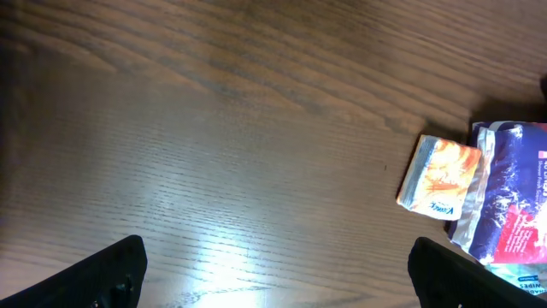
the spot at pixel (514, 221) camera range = 24.3 centimeters
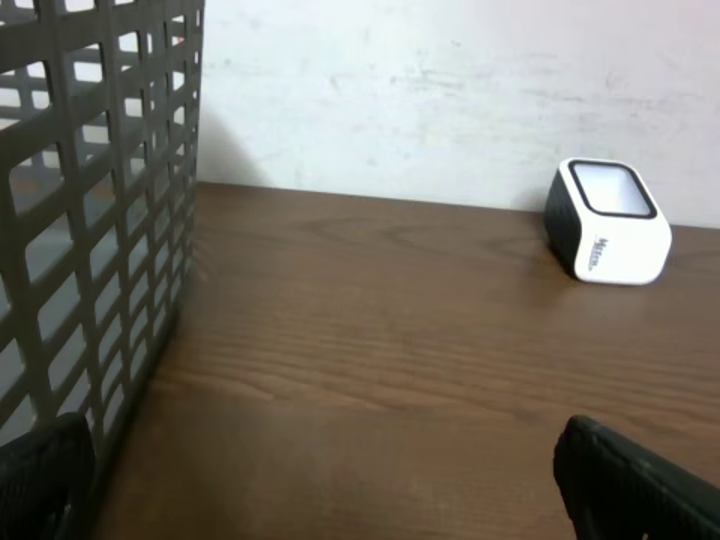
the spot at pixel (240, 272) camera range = 44.4 centimeters
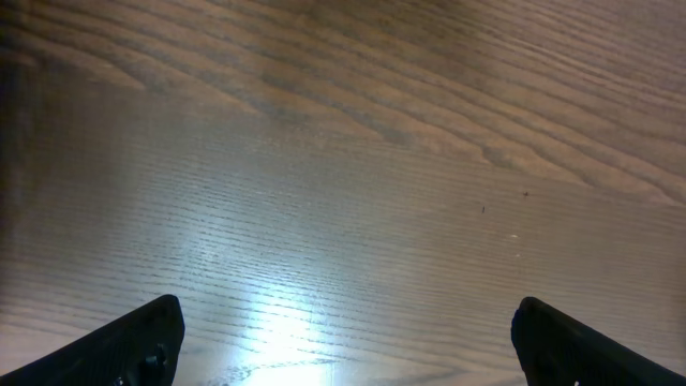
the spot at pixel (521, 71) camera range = 26.3 centimeters
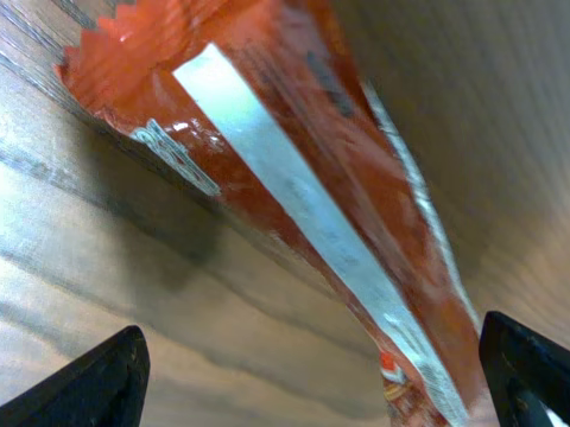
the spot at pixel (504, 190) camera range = 15.4 centimeters
